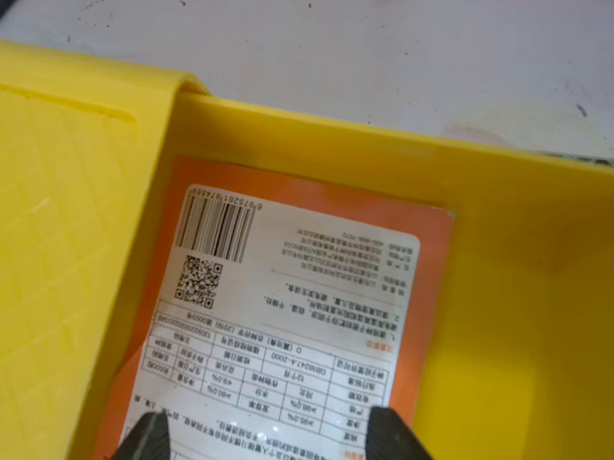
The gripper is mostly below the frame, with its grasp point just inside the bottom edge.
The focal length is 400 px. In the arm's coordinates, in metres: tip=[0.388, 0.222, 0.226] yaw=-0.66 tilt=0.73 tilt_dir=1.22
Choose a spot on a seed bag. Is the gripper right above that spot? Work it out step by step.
Seed bag: at (285, 349)
Going straight down, the gripper lands at: (301, 390)
Error right in the image ≈ -0.005 m
Error up in the image ≈ 0.013 m
Image right, in the arm's axes = (cos(yaw), sin(yaw)) = (cos(-0.66), sin(-0.66)) = (0.790, -0.613)
Image up, in the arm's axes = (-sin(yaw), cos(yaw)) = (0.613, 0.790)
Move = error right × image right + error up × image up = -0.005 × (0.790, -0.613) + 0.013 × (0.613, 0.790) = (0.004, 0.013) m
Goal = tip + move = (0.388, 0.222) + (0.004, 0.013) = (0.392, 0.235) m
Distance to move = √(0.004² + 0.013²) = 0.014 m
Lined up (within 0.02 m)? 0.014 < 0.02, so yes
